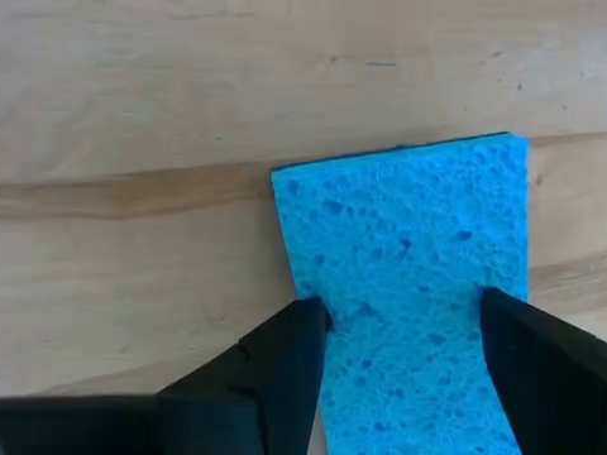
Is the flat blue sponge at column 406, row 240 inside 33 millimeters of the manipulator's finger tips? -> yes
